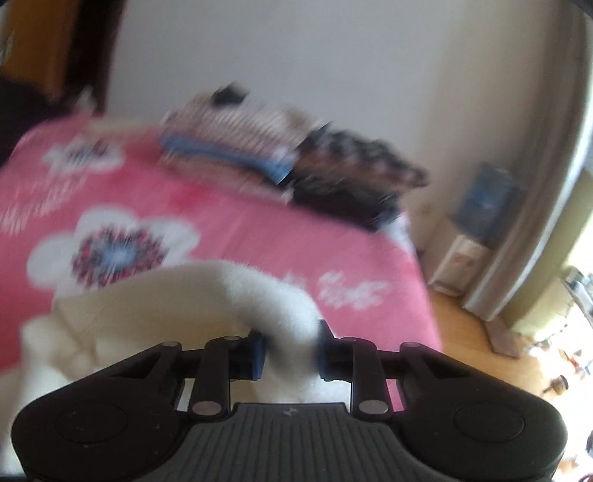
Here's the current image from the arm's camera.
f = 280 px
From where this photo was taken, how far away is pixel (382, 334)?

35.0 cm.

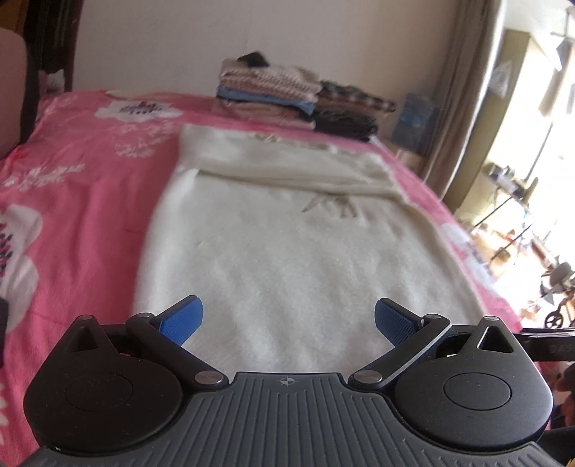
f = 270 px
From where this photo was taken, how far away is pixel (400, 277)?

27.0 cm.

